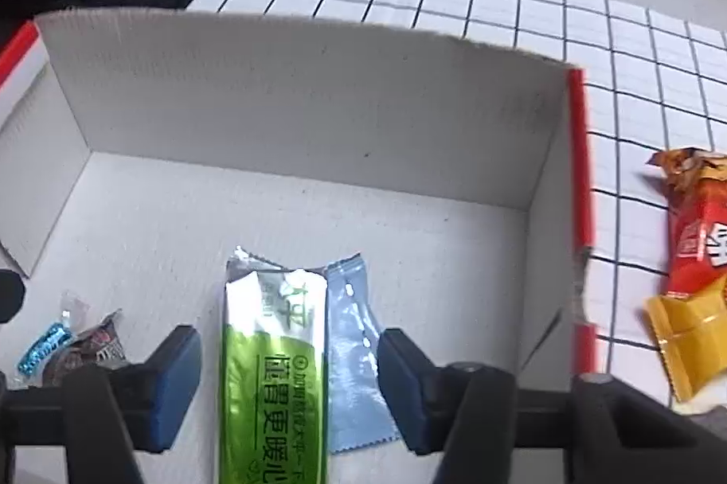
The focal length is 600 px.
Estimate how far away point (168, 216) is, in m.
0.34
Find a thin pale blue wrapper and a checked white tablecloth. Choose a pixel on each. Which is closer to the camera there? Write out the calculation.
Thin pale blue wrapper: pixel (354, 353), depth ≈ 26.1 cm
Checked white tablecloth: pixel (701, 75), depth ≈ 37.7 cm
Depths: 26.1 < 37.7
Answer: thin pale blue wrapper
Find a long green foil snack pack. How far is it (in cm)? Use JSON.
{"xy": [275, 392], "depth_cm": 23.9}
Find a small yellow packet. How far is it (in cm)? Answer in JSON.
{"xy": [697, 344], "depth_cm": 24.2}
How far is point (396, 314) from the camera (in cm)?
29.2
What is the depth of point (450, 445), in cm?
7.2
